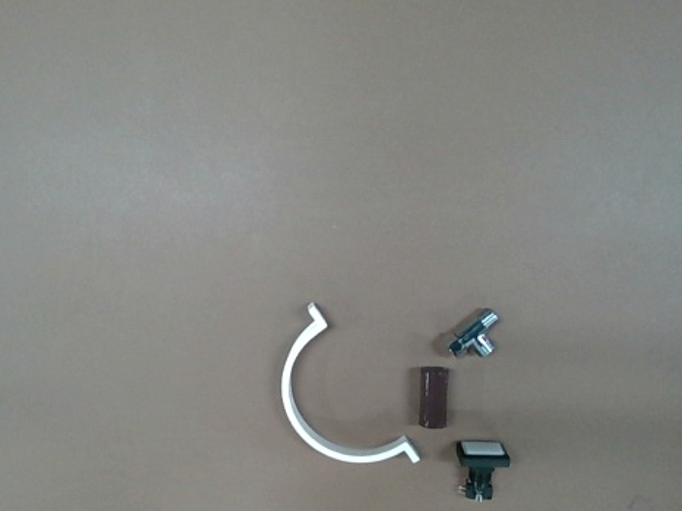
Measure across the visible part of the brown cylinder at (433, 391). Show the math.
True size ≈ 6.3 cm
Opposite edges: (432, 427), (434, 367)
Size in pixels = √((434 − 432)² + (427 − 367)²) = 60 px
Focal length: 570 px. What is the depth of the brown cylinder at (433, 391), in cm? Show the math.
Distance from the camera = focal length × true size ÷ size in pixels = 570 × 6.3 ÷ 60 = 59.9 cm
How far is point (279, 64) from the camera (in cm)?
56.8
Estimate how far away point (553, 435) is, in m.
0.61
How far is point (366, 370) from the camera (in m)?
0.61
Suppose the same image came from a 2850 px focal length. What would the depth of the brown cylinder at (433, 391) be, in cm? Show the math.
Distance from the camera = focal length × true size ÷ size in pixels = 2850 × 6.3 ÷ 60 = 299.2 cm
